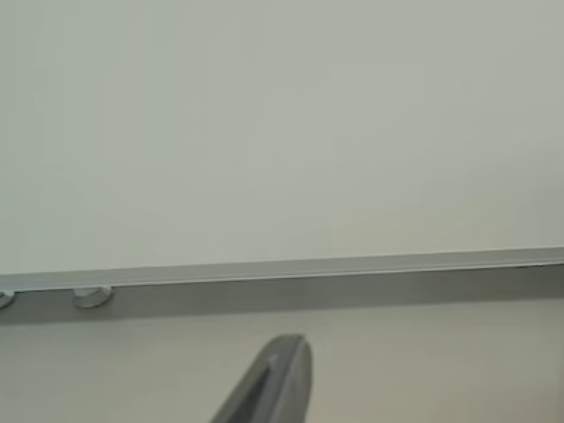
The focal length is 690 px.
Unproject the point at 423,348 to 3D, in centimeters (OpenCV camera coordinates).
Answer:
(12.8, 12.3, 61.5)

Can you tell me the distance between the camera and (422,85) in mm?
527

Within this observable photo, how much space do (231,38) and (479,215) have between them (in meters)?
0.232

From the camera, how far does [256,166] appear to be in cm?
58.6

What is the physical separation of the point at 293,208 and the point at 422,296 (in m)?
0.174

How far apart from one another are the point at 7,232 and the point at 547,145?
1.523 ft

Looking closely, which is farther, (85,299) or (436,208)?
(85,299)

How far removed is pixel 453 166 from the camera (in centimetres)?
55.2

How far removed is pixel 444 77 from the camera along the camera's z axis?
0.520 m

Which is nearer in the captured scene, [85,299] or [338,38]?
[338,38]

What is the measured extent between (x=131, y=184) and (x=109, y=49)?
10.9 centimetres

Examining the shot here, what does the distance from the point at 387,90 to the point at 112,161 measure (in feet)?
0.754

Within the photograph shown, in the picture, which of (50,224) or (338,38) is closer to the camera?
(338,38)

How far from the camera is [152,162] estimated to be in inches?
23.58

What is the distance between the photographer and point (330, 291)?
2.360 ft

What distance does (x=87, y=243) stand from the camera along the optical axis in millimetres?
652

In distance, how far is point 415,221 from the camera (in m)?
0.581

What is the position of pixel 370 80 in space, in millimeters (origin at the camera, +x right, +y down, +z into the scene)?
(67, -96, 532)

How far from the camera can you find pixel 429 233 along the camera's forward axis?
58.5cm

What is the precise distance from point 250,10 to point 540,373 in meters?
0.360

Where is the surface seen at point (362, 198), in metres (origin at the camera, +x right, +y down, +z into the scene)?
(0.066, -0.011, 0.582)
